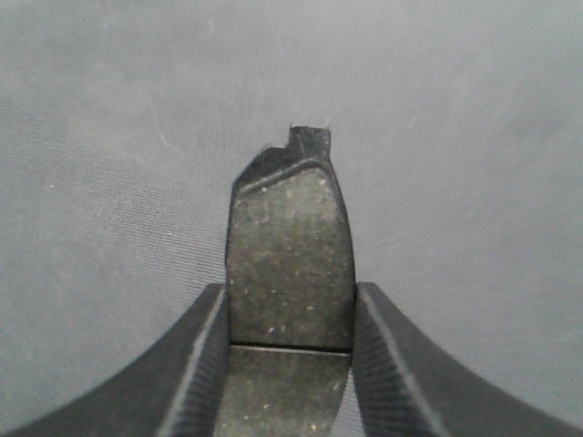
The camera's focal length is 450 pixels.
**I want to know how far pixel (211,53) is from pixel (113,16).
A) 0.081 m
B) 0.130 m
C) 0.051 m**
B) 0.130 m

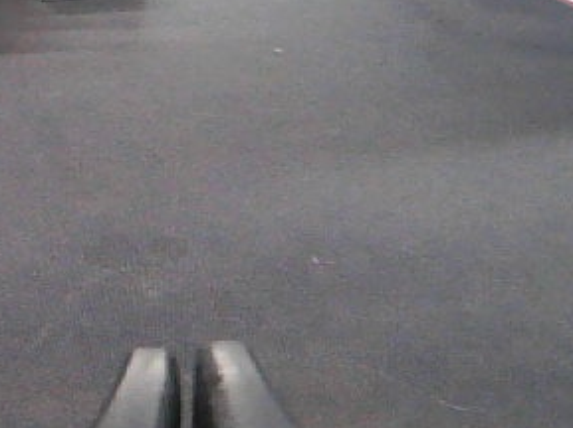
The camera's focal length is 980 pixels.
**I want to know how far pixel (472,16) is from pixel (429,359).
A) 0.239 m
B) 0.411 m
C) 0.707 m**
C) 0.707 m

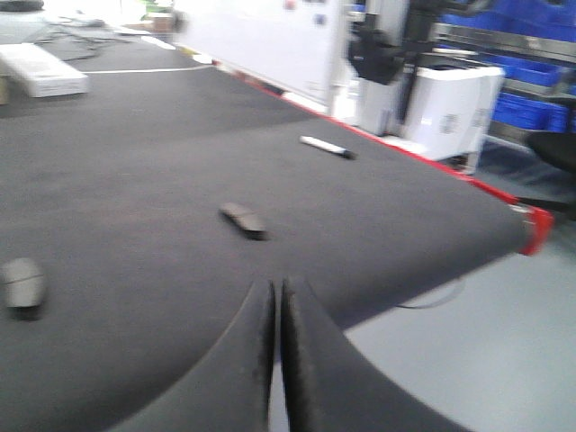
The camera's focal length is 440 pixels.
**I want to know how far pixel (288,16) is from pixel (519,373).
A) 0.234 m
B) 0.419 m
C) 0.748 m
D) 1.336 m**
D) 1.336 m

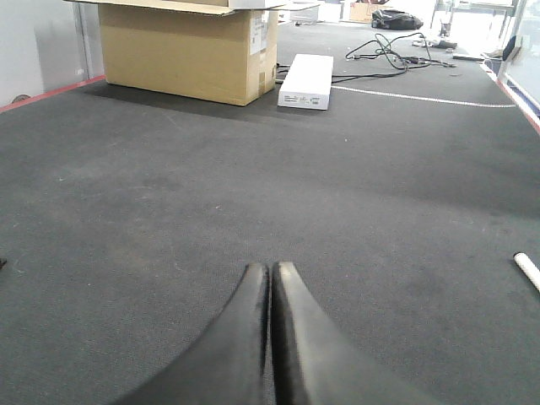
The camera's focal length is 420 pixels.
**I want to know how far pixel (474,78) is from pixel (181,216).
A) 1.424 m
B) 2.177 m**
A) 1.424 m

